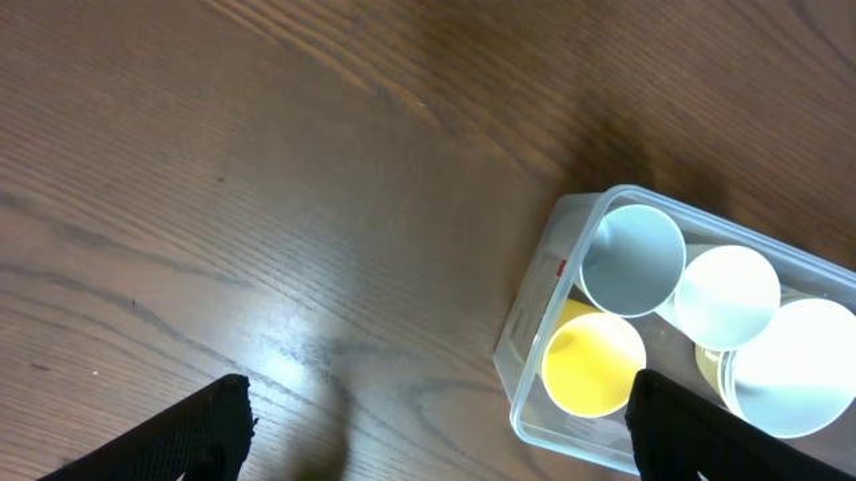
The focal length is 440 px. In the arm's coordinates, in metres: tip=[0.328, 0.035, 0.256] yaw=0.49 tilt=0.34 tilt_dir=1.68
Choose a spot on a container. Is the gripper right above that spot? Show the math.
Container: at (554, 262)
Spot straight below the gripper: (388, 236)
Gap right in the picture ≈ 0.117 m
Gap up in the picture ≈ -0.012 m
Picture right, in the arm's axes = (cos(yaw), sin(yaw)) = (cos(0.49), sin(0.49)) = (0.882, 0.471)
Picture up, in the arm's axes = (-sin(yaw), cos(yaw)) = (-0.471, 0.882)
Move = gap right × picture right + gap up × picture up = 0.117 × (0.882, 0.471) + (-0.012) × (-0.471, 0.882) = (0.109, 0.045) m
New position = tip + move = (0.328, 0.035) + (0.109, 0.045) = (0.437, 0.080) m
Distance to move = √(0.109² + 0.045²) = 0.118 m
Lined up (within 0.02 m)? 0.118 ≥ 0.02, so no
